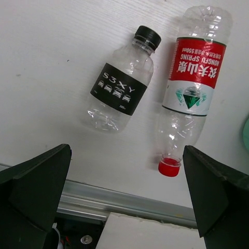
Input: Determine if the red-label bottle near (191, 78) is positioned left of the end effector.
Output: Nope
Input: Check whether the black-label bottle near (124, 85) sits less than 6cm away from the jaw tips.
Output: Nope
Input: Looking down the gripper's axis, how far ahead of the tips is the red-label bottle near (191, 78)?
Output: 11.9cm
